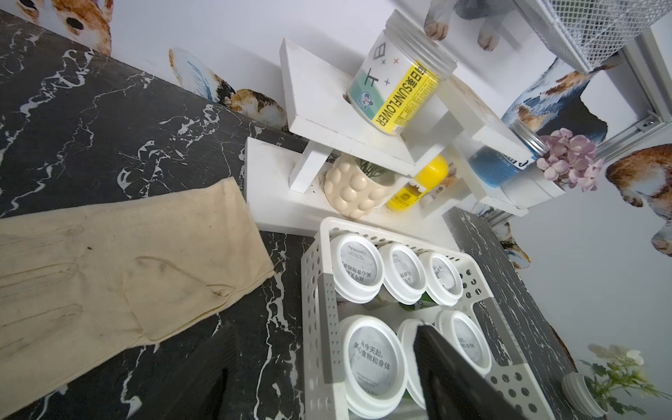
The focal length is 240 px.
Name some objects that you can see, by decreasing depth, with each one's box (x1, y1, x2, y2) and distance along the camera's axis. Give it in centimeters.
yellow bottle: [386, 154, 449, 212], 44.4 cm
blue jar: [468, 120, 548, 188], 37.8 cm
pink flower: [537, 154, 570, 181], 34.6 cm
white potted plant: [502, 128, 604, 208], 33.9 cm
white potted plant: [323, 154, 395, 219], 33.7 cm
white wooden shelf: [244, 138, 456, 248], 31.5 cm
white lidded jar: [419, 252, 463, 307], 29.8 cm
white lidded jar: [366, 243, 427, 309], 26.7 cm
white lidded jar: [435, 309, 492, 377], 26.2 cm
white lidded jar: [330, 233, 385, 303], 26.0 cm
white lidded jar: [347, 10, 457, 135], 22.5 cm
white wooden shelf: [280, 38, 462, 192], 21.7 cm
white lidded jar: [338, 315, 408, 419], 21.2 cm
white plastic basket: [301, 217, 554, 420], 19.4 cm
beige cloth bag: [0, 178, 274, 418], 17.6 cm

